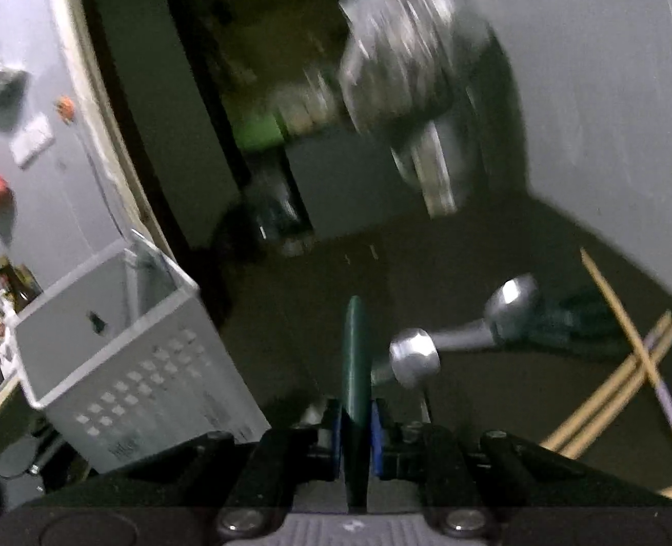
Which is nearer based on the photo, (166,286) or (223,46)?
(166,286)

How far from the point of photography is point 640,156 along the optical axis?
0.252 metres

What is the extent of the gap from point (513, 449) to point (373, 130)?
1.709 feet

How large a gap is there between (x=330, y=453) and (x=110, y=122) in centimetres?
103.0

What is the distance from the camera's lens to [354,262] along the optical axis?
0.515 meters

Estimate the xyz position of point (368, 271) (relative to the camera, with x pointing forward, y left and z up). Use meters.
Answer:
(0.475, -0.040, 0.002)

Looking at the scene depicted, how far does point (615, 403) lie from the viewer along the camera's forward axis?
17.8cm

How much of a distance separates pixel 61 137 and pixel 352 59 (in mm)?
816

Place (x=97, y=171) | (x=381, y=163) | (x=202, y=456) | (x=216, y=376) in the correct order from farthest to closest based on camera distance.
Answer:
(x=381, y=163)
(x=97, y=171)
(x=216, y=376)
(x=202, y=456)

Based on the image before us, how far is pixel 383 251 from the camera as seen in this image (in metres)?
0.516

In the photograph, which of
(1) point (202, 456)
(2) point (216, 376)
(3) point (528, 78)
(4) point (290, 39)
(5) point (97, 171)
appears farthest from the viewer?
(4) point (290, 39)

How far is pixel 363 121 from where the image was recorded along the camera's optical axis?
0.521 metres

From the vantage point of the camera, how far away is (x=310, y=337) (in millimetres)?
384

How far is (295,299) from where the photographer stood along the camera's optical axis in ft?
1.563

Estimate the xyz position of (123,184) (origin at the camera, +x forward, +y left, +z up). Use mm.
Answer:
(851, 543, 240)

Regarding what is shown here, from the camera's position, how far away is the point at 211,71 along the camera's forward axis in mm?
1834

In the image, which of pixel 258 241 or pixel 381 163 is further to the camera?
pixel 258 241

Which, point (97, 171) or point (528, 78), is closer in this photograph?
point (528, 78)

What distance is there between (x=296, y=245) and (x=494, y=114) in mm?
1293

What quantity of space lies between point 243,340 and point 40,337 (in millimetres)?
257

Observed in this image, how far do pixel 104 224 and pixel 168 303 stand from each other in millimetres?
890

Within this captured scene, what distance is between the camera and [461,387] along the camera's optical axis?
251 millimetres

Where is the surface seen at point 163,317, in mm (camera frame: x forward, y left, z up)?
(184, 91, -21)
